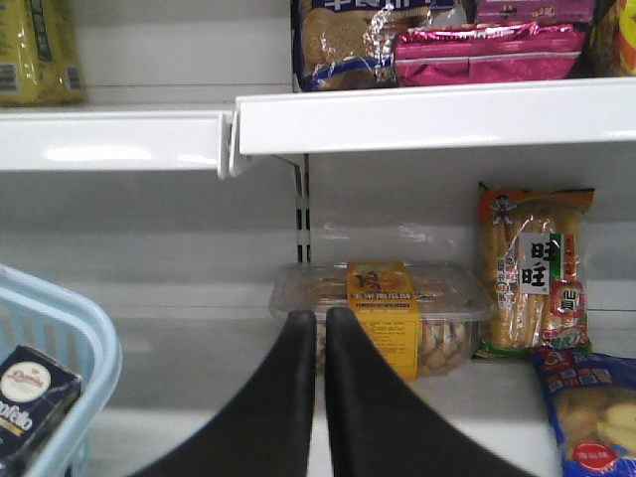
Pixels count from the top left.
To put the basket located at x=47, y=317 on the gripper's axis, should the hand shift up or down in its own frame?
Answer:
Down.
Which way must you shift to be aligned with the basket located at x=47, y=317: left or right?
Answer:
Left.
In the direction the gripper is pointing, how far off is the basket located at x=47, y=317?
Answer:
187 mm.
